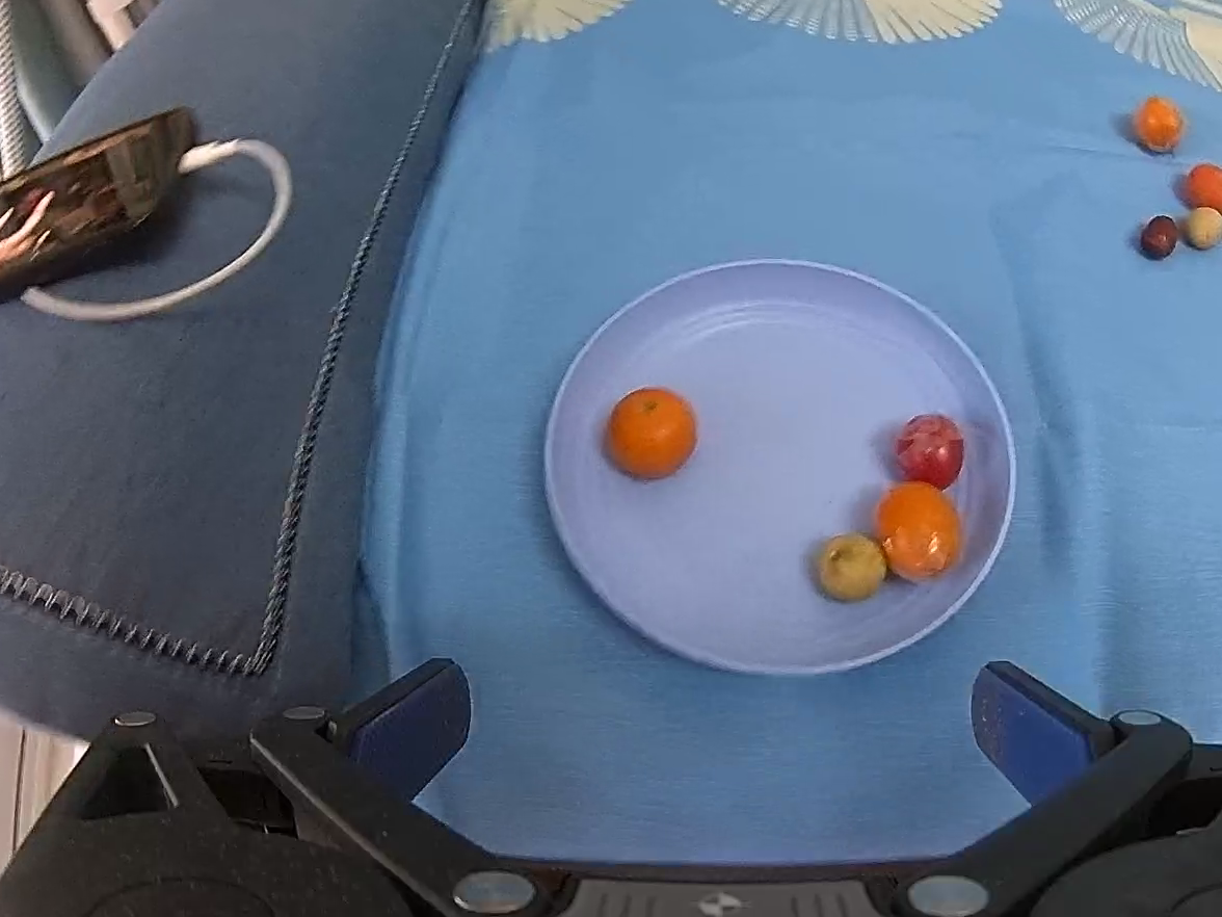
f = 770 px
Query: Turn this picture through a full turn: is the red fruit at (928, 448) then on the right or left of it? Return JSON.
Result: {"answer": "right"}
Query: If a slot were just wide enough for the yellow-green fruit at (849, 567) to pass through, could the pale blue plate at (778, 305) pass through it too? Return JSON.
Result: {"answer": "no"}
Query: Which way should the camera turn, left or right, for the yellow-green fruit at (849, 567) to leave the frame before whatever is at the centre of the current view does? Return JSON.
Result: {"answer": "left"}
